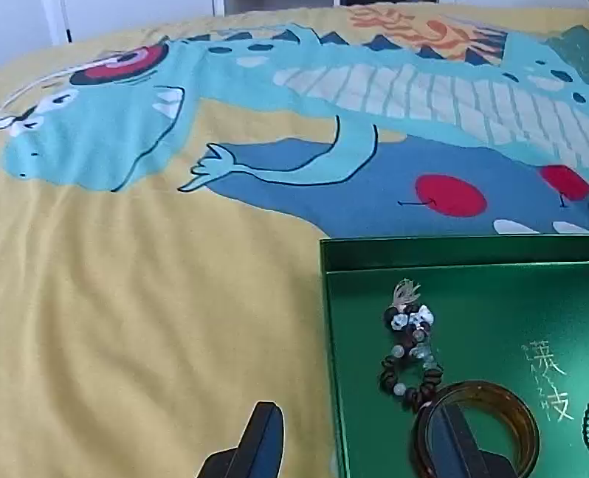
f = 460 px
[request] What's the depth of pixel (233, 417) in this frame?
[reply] That's 25.8 cm.
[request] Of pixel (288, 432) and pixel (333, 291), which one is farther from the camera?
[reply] Pixel (333, 291), it's more distant.
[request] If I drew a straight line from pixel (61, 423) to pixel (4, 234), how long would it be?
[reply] About 24.1 cm apart.
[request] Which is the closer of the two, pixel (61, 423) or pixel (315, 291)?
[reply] Pixel (61, 423) is the nearer one.
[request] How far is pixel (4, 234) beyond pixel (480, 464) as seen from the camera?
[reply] Estimated 32.1 cm.
